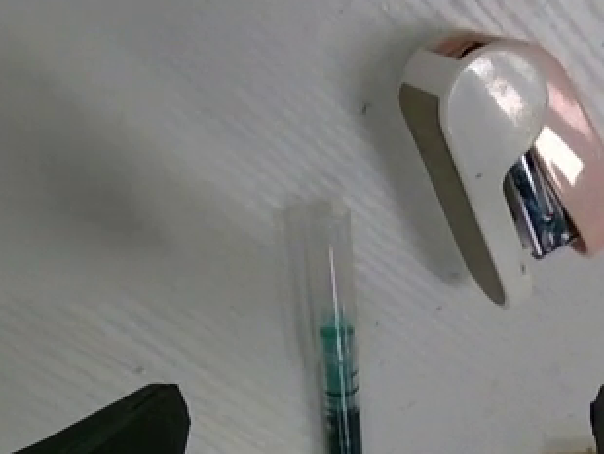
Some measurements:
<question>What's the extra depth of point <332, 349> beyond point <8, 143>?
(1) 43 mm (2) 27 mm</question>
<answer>(2) 27 mm</answer>
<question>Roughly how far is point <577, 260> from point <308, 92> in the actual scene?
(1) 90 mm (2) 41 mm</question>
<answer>(1) 90 mm</answer>
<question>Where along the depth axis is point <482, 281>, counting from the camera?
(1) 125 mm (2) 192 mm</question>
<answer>(2) 192 mm</answer>
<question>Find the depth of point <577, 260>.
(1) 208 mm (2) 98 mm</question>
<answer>(1) 208 mm</answer>
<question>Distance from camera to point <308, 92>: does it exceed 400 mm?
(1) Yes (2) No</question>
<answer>(2) No</answer>
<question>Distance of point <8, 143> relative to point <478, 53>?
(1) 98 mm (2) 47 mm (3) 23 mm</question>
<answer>(1) 98 mm</answer>
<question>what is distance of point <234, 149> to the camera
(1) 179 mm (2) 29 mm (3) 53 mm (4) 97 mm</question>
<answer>(1) 179 mm</answer>
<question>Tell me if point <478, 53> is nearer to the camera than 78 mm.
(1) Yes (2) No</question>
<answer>(2) No</answer>
